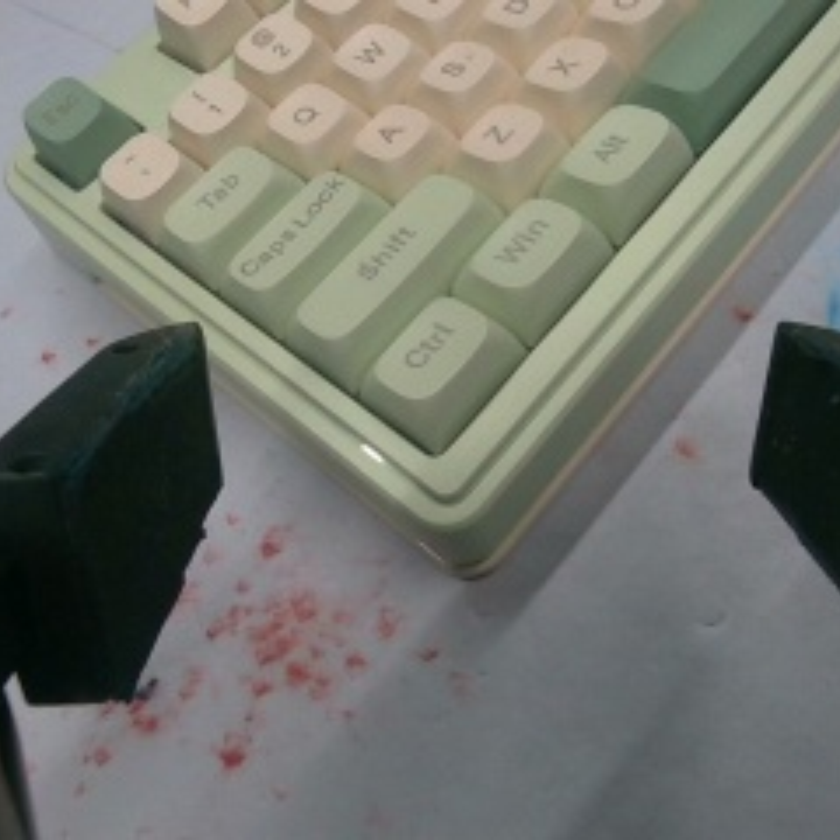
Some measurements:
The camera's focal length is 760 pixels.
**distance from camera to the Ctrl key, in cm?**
11.7 cm

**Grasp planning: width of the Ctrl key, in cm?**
2.1 cm

